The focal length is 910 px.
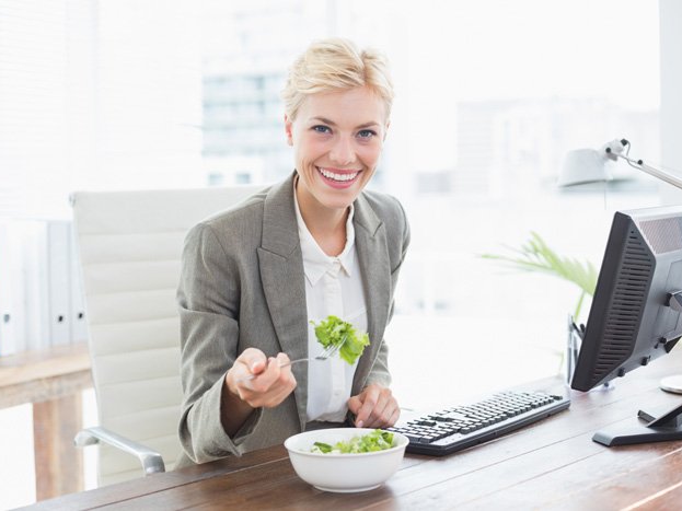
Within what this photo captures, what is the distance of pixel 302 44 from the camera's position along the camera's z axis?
15.7 ft

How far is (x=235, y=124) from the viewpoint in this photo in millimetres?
5745

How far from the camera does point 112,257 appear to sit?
6.89 feet

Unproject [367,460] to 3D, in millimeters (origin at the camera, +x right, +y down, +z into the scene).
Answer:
(37, 285, 1268)

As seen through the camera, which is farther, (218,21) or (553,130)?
(553,130)

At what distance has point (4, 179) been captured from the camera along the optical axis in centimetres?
294

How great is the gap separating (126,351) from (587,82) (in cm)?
355

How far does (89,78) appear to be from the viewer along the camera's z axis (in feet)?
10.6

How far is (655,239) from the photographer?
151cm

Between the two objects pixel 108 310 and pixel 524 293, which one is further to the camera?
pixel 524 293

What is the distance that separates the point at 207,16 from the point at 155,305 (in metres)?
3.24

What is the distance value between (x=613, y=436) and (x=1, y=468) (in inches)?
82.2

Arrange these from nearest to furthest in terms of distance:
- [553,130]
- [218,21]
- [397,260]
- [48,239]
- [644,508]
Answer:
[644,508] → [397,260] → [48,239] → [218,21] → [553,130]

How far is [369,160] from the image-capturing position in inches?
69.0

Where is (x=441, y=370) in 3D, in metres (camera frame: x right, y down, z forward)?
(0.56, 0.64, 5.09)

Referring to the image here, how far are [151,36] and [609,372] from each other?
2481 mm

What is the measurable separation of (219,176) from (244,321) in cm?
444

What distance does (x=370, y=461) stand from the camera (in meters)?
1.27

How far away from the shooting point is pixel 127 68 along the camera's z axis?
3368mm

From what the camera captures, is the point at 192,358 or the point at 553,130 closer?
the point at 192,358

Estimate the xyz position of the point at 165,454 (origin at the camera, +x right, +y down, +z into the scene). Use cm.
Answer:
(-42, 47, 216)

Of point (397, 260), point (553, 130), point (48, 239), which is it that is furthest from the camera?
point (553, 130)

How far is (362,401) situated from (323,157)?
471 millimetres
